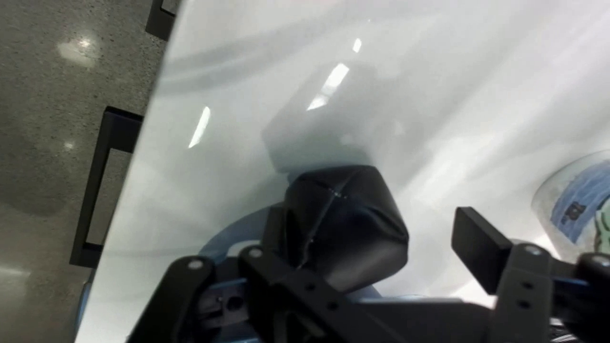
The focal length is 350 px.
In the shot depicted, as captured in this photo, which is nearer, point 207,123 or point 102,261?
point 207,123

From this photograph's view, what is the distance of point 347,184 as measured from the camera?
6.04 inches

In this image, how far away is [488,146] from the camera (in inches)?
6.82

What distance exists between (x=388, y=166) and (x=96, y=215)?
320 millimetres

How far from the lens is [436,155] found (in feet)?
0.568

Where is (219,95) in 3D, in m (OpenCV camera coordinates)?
(-0.033, -0.030, 0.134)

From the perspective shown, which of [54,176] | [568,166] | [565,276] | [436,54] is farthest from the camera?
[54,176]

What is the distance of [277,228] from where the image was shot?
0.439 feet

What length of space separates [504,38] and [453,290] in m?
0.221

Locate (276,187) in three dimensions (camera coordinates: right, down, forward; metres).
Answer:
(-0.015, 0.007, 0.175)

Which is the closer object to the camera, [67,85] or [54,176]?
[67,85]

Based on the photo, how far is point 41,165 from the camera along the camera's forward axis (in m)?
1.217

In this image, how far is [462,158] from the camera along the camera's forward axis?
0.177 metres

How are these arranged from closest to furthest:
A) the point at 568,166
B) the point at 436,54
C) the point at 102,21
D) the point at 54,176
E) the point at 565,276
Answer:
the point at 565,276
the point at 436,54
the point at 568,166
the point at 102,21
the point at 54,176

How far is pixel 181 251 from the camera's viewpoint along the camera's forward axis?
7.99 inches

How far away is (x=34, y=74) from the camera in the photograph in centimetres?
99.7

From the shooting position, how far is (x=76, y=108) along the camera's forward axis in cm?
108.8

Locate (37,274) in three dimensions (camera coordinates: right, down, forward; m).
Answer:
(-1.269, 0.477, 1.652)

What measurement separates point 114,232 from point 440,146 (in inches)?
6.77

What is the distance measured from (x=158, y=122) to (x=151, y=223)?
6.7 centimetres

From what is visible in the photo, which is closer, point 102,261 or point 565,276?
point 565,276

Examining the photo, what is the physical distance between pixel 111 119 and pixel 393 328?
27.9 centimetres

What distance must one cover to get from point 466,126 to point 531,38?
4.3 cm
